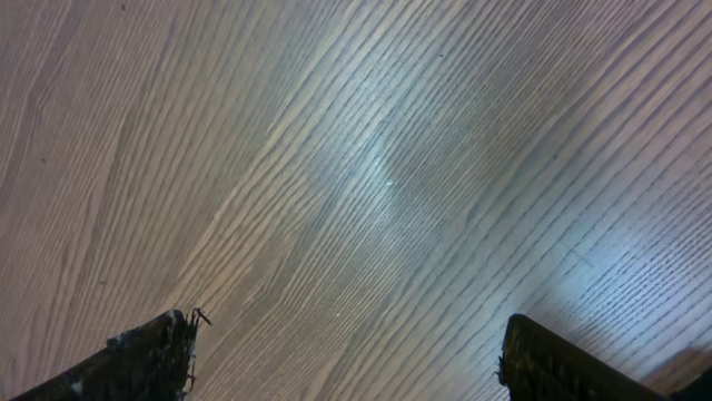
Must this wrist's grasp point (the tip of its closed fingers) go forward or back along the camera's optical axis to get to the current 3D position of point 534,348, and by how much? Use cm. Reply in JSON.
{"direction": "back", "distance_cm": 1.7}

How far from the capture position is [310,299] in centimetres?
32.2

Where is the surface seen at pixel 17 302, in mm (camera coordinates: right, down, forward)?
(-385, 119, 411)

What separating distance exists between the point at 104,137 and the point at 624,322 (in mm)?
467

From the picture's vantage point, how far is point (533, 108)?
251 mm

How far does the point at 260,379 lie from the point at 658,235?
0.354 meters

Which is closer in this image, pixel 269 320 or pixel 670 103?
pixel 670 103

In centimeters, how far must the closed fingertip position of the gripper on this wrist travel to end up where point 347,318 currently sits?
23.3

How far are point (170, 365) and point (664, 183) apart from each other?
0.303 metres

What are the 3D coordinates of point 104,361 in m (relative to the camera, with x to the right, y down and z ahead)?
(-0.046, 0.030, 0.066)

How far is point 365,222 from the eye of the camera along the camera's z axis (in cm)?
29.5

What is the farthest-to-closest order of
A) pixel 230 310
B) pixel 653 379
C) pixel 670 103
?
pixel 230 310, pixel 653 379, pixel 670 103

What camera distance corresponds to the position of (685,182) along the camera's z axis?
0.239m

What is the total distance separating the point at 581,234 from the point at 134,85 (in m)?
0.387

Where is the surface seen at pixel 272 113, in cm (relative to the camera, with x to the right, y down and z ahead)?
(-6.6, -7.0, 29.4)

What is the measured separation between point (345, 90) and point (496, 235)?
16.0 cm

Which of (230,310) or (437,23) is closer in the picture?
(437,23)

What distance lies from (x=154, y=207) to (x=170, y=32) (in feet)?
0.515

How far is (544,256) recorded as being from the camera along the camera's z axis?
0.882ft

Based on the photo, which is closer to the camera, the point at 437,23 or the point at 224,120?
the point at 437,23

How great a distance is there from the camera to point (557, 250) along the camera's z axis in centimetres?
26.6

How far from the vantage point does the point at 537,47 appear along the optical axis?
24.2 centimetres

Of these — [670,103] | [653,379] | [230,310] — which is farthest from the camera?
[230,310]

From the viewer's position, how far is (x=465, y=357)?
30.0 cm

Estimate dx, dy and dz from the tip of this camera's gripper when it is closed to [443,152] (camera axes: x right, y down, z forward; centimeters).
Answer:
(6.8, -7.0, 17.6)

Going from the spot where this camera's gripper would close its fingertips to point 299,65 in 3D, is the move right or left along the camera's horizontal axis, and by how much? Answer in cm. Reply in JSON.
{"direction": "left", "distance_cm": 4.1}

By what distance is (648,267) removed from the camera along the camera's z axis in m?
0.255
